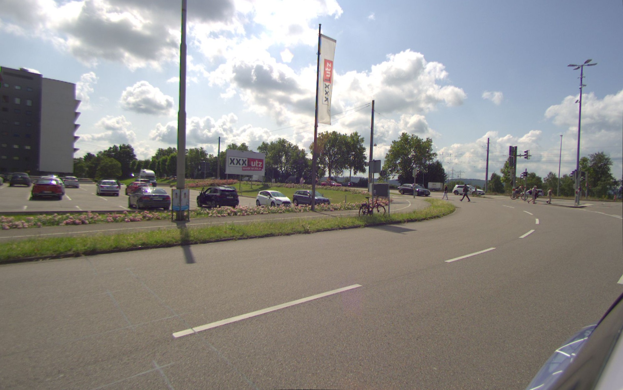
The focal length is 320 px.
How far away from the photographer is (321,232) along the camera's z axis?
1178 centimetres

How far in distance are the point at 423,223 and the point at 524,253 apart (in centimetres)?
725

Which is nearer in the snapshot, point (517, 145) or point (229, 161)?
point (517, 145)

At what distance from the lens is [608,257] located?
25.1 ft

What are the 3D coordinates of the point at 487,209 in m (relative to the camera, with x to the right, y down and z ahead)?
(13.20, 1.25, 23.66)

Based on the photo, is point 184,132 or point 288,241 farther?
point 184,132

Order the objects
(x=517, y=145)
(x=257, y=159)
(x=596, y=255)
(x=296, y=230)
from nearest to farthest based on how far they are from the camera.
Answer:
(x=596, y=255)
(x=296, y=230)
(x=517, y=145)
(x=257, y=159)

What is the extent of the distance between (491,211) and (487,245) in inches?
585

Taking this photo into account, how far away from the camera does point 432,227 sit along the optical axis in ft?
44.4

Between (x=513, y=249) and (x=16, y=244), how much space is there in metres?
12.2

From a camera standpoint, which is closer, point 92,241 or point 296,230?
point 92,241

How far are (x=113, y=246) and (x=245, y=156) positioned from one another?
171ft

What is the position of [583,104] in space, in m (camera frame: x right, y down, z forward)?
(29.04, -8.78, 33.91)

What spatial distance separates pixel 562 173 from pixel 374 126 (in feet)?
153

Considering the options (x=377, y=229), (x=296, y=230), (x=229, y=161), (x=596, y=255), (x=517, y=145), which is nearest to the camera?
(x=596, y=255)

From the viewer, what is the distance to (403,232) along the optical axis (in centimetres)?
1200

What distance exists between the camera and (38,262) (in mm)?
6725

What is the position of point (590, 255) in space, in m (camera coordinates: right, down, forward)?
(6.80, 1.49, 7.75)

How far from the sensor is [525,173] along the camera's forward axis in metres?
36.0

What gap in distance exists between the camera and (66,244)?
754 cm

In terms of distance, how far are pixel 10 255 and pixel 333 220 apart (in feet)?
33.6

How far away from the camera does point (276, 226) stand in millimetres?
11612

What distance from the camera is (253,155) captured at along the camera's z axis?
198ft
